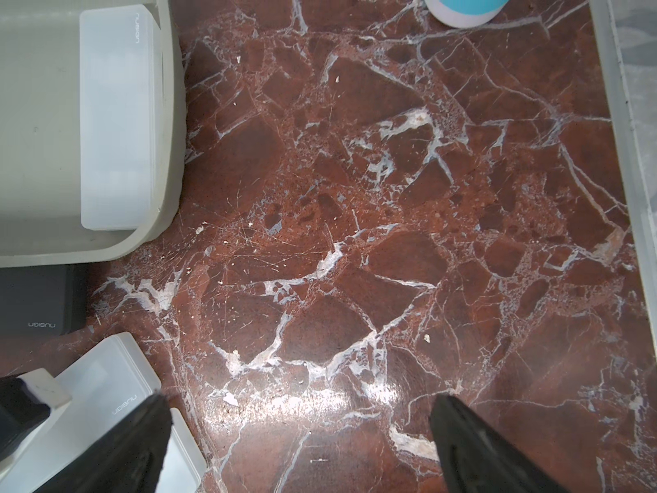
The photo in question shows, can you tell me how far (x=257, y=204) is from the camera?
271mm

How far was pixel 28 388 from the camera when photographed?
15.3cm

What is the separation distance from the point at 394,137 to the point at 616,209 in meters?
0.215

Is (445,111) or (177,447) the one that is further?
(445,111)

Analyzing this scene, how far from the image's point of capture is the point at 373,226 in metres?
0.276

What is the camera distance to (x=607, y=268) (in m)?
0.286

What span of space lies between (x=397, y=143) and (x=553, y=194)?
15.3 cm

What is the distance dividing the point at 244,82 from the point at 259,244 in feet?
0.505

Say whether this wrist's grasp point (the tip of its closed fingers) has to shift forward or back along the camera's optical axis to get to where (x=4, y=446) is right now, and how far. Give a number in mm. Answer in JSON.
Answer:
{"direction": "forward", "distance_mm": 42}

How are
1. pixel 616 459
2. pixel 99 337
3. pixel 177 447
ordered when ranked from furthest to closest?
1. pixel 616 459
2. pixel 99 337
3. pixel 177 447

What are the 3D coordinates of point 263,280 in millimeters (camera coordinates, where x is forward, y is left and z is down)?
(269, 66, 32)

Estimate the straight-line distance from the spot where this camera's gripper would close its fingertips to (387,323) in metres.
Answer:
0.192

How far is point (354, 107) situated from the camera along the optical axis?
27.9cm

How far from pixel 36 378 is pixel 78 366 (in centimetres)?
9.4

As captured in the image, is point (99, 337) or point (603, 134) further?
point (603, 134)

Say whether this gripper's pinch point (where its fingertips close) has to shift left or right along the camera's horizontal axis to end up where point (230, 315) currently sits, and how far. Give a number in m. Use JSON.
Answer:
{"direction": "left", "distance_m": 0.089}

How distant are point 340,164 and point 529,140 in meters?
0.181

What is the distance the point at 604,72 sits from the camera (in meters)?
0.292

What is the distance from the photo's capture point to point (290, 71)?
0.277 metres

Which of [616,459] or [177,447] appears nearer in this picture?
[177,447]

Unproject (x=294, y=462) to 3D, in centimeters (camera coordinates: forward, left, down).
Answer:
(26.5, 3.4, 19.5)

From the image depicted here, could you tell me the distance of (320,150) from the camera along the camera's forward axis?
10.87 inches

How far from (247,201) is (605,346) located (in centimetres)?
36.0

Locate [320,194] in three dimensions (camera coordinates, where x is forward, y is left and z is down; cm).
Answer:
(27.5, 0.9, -4.8)

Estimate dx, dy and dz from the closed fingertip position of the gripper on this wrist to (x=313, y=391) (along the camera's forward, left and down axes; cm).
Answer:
(17.4, 0.6, 8.0)

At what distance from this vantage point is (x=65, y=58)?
0.867 feet

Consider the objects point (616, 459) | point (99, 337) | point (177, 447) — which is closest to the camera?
point (177, 447)
